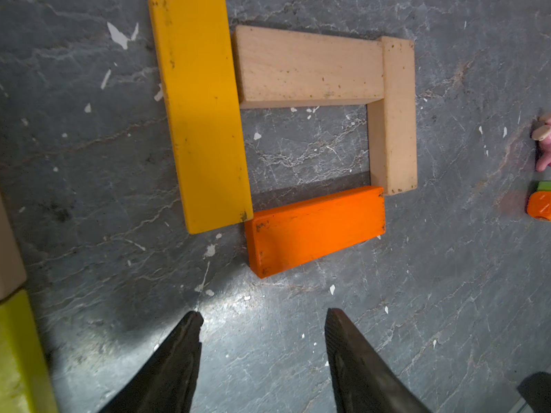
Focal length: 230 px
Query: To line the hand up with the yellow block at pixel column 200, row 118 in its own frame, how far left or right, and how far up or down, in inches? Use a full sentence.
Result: It's 1.0 inches left and 2.8 inches up in the gripper's frame.
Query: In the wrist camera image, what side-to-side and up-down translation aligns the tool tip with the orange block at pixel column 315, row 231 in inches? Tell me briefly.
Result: 1.1 inches right and 0.7 inches up, roughly.
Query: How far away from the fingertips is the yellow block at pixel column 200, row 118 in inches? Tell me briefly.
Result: Around 3.3 inches, I'd say.
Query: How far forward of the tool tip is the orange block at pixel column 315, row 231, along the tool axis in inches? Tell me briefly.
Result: It's 1.6 inches.
